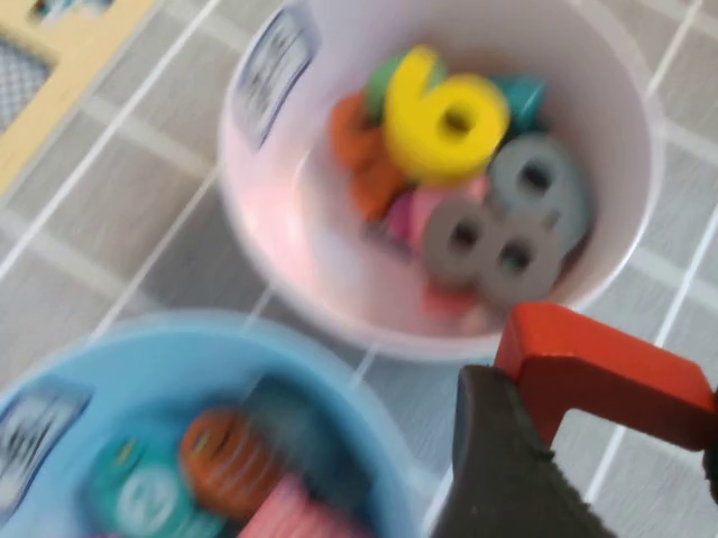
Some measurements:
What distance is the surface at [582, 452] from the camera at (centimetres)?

21.1

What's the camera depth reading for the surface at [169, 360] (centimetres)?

16.7

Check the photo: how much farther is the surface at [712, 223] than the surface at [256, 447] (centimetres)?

6.0

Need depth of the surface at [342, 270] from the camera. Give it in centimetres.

21.7

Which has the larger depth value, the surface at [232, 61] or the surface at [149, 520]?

surface at [232, 61]

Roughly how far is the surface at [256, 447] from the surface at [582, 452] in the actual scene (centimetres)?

10.2

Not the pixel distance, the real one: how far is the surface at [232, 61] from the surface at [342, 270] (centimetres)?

9.2

